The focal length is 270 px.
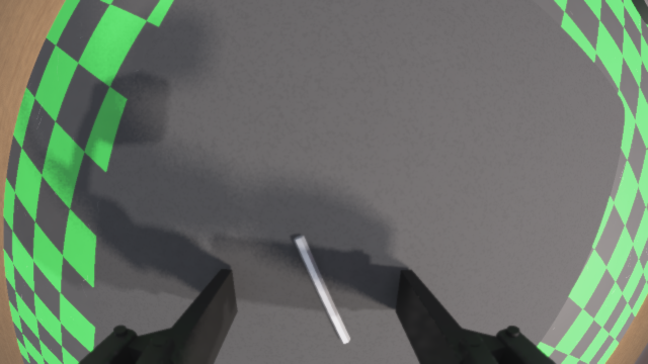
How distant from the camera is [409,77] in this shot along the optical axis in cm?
10.7

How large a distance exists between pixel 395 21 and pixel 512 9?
0.077 meters

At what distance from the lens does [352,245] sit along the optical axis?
115 mm

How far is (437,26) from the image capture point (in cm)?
10.4

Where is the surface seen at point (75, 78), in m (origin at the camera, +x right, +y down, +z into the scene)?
(-0.148, -0.062, 0.103)

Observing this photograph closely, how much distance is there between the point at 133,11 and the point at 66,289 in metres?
0.190

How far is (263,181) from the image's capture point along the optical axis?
4.38 inches

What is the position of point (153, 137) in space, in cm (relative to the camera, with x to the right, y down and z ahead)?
(-8.0, -2.1, 10.8)

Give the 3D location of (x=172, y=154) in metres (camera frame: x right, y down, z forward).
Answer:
(-0.069, -0.013, 0.109)

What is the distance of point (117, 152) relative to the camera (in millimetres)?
108

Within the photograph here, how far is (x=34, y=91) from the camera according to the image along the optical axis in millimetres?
101

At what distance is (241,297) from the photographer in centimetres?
11.8

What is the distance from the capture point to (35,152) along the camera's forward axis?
10.7 cm

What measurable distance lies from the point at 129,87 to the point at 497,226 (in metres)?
0.200

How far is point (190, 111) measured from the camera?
10.7cm
